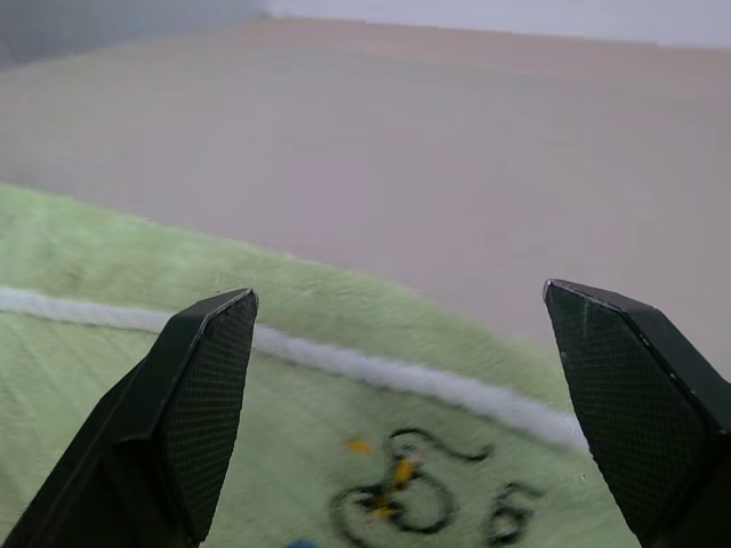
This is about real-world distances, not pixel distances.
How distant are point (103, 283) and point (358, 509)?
0.539ft

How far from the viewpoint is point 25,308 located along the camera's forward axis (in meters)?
0.208

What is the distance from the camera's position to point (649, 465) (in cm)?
6.8

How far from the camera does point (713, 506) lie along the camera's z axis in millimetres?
61

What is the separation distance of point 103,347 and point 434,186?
200 mm

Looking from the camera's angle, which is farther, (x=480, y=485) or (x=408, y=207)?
(x=408, y=207)

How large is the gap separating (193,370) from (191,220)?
0.703 feet

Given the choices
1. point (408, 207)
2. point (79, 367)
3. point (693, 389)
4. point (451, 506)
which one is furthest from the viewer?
point (408, 207)

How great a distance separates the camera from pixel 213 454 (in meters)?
0.075

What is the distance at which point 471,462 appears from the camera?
0.138 m

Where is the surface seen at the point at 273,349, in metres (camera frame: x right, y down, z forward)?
(-0.034, 0.030, 0.178)

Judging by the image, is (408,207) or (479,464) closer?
(479,464)

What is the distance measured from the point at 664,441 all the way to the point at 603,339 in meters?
0.020

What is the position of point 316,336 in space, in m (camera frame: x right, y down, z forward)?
(-0.017, 0.025, 0.179)

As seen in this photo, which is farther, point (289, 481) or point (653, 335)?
point (289, 481)

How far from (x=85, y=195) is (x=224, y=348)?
27.8 centimetres

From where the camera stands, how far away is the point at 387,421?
15.1cm

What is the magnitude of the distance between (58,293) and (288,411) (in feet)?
0.450

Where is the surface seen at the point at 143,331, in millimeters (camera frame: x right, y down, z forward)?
(-93, 25, 193)

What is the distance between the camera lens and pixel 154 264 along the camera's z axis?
0.226m

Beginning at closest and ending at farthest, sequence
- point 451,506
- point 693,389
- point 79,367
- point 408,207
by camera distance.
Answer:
1. point 693,389
2. point 451,506
3. point 79,367
4. point 408,207

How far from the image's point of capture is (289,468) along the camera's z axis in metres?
0.141

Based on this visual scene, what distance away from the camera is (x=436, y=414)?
150mm
